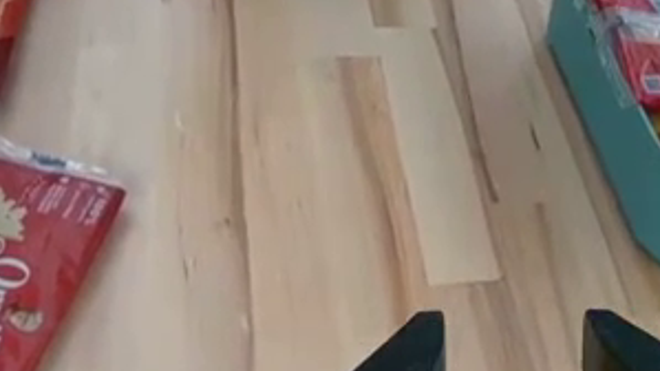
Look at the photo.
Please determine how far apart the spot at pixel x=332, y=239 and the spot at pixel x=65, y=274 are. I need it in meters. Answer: I'd say 0.130 meters.
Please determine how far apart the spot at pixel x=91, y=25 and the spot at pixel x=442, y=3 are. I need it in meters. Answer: I'd say 0.235 meters.
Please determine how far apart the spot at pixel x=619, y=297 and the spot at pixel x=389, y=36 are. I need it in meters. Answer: I'd say 0.234 meters.
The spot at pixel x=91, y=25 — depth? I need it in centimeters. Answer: Approximately 48.1 centimeters.
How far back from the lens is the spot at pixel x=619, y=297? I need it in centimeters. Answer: I'd say 38.3 centimeters.
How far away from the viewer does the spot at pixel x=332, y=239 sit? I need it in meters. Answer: Its depth is about 0.395 meters.
